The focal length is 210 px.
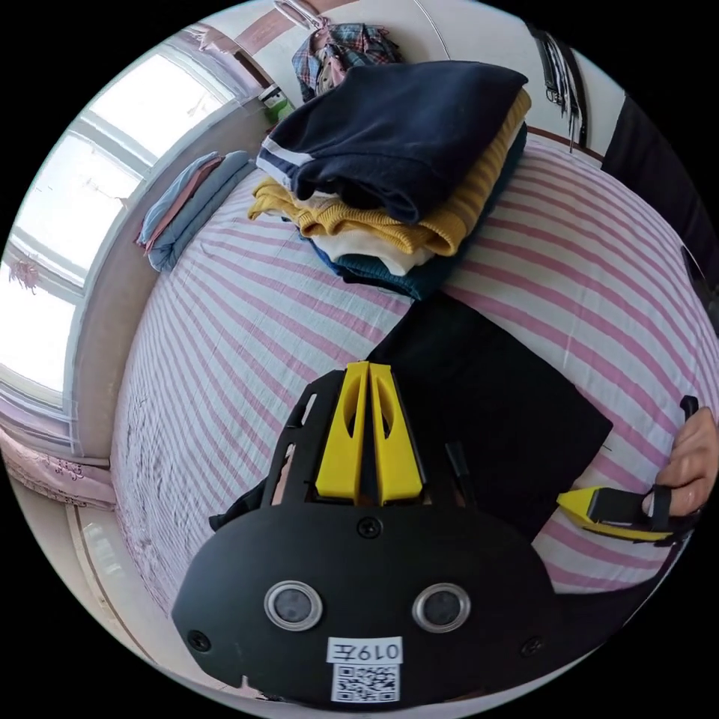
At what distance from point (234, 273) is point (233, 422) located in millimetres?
279

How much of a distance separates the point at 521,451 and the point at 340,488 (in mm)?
139

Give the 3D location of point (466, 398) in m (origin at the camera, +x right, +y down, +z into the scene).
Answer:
(0.077, 0.026, 0.149)

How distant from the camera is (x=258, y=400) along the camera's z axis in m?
0.240

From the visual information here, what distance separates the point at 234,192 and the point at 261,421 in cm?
80.8

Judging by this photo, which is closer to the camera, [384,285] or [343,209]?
[343,209]

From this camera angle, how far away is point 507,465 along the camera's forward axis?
4.84 inches

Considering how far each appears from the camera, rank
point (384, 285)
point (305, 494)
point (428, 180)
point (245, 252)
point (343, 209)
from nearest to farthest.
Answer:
point (305, 494) < point (428, 180) < point (343, 209) < point (384, 285) < point (245, 252)

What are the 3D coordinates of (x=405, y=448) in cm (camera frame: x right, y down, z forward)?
(1.5, 3.2, 7.5)

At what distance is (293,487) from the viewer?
0.199 ft

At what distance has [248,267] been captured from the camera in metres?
0.325

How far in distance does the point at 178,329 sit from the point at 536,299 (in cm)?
66.0

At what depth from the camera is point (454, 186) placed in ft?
0.292

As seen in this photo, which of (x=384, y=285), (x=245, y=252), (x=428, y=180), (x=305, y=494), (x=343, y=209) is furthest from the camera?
(x=245, y=252)

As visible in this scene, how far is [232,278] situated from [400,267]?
35.3cm

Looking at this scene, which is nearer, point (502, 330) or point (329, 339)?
point (502, 330)

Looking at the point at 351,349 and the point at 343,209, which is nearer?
the point at 343,209

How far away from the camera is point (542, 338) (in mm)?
138

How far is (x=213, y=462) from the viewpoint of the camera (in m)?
0.251

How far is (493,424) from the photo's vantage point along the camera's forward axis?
5.33 inches

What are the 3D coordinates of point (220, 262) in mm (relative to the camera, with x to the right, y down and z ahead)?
(-326, -230, 379)

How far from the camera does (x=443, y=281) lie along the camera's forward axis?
0.169 meters

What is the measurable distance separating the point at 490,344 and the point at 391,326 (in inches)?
3.61
